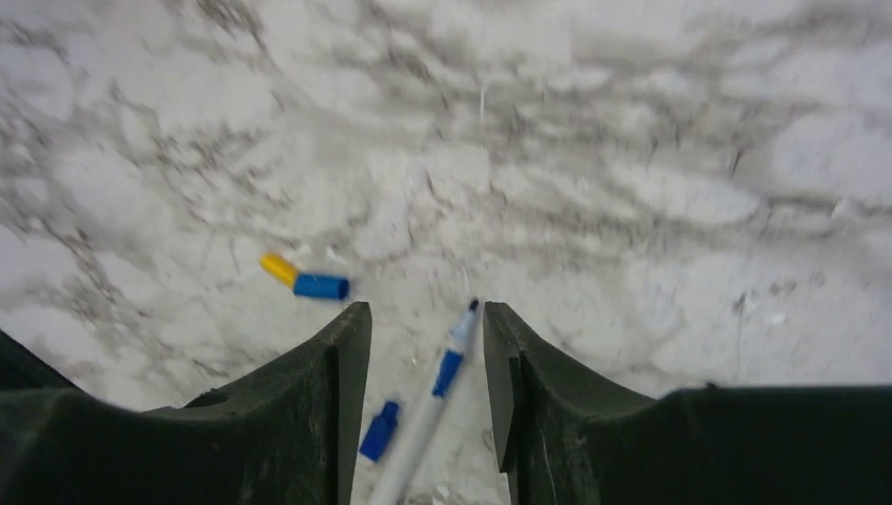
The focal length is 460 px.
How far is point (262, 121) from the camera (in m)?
0.313
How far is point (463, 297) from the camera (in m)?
0.266
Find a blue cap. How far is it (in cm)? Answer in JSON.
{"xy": [382, 426], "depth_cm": 26.2}
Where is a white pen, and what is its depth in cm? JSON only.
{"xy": [417, 431], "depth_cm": 25.7}
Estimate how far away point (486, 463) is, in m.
0.254
